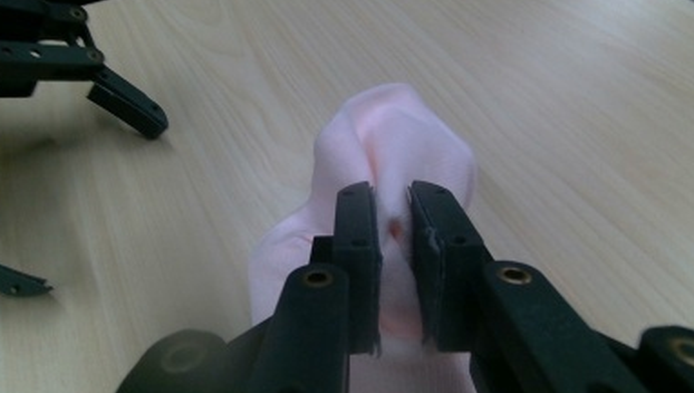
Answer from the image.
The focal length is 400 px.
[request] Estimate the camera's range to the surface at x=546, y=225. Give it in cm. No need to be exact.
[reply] about 20 cm
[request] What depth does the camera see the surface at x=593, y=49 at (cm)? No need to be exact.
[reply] about 27 cm
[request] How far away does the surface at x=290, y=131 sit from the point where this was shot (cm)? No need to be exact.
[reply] about 23 cm
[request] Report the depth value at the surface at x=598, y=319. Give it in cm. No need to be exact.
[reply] about 17 cm
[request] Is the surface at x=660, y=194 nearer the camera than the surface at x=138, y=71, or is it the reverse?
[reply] the surface at x=660, y=194
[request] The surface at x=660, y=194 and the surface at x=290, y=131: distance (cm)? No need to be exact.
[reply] about 21 cm
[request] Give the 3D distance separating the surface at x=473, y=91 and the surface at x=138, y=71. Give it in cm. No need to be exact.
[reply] about 22 cm
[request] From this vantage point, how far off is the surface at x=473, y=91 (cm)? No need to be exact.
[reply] about 25 cm
